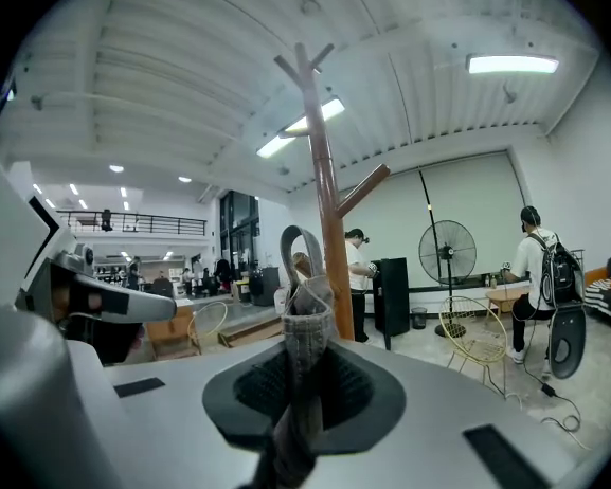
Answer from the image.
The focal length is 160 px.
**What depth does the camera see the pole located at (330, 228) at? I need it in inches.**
Approximately 8.4in

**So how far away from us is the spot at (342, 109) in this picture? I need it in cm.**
Approximately 168.4cm

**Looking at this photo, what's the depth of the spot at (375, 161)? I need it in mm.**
Approximately 3459mm

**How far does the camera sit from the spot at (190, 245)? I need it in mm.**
Approximately 5012mm

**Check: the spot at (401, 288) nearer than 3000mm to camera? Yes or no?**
Yes

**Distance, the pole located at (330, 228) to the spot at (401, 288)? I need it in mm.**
Approximately 2496mm

